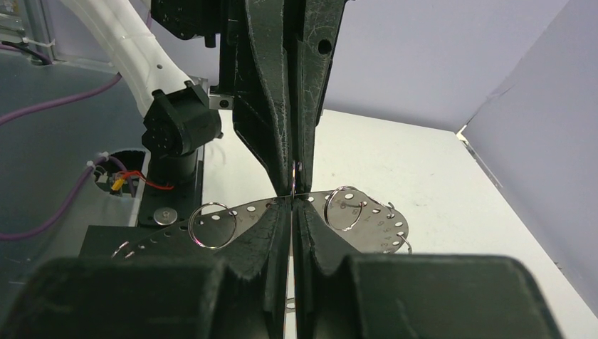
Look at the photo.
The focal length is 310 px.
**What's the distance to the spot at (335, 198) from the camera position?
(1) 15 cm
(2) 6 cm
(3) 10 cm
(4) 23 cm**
1

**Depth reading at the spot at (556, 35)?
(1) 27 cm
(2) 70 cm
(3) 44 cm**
2

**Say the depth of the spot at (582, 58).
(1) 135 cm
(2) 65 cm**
2

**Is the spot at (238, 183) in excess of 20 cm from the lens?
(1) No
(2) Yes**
2

